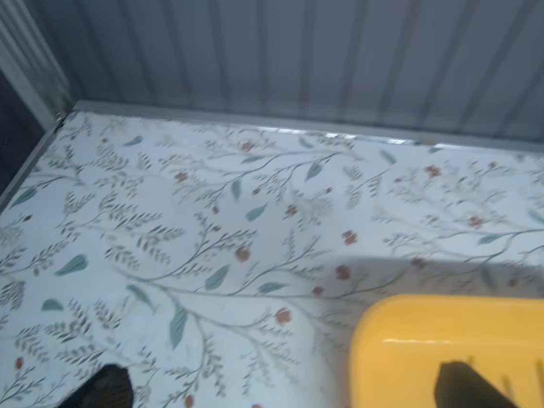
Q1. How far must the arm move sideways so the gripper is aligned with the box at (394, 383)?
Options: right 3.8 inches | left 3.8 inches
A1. right 3.8 inches

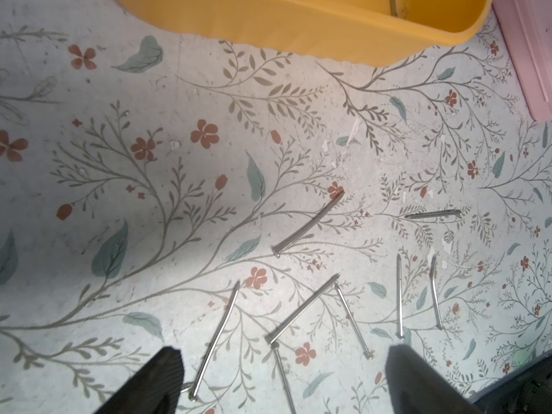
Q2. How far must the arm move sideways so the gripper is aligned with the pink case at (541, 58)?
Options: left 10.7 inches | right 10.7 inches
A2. right 10.7 inches

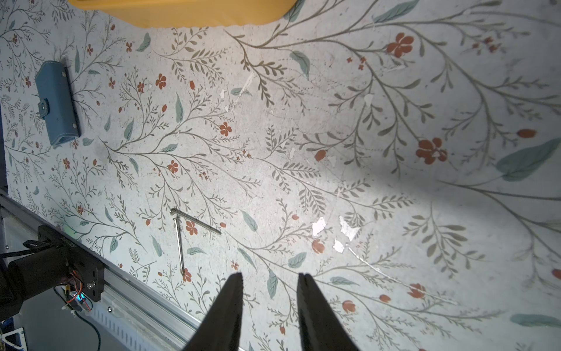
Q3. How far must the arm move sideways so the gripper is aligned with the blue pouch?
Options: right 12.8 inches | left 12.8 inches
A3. left 12.8 inches

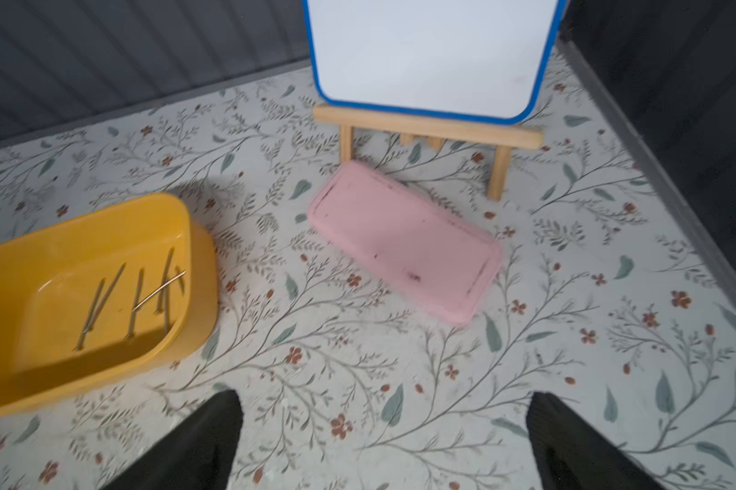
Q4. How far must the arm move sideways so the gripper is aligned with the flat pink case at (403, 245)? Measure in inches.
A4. Right 0.5 inches.

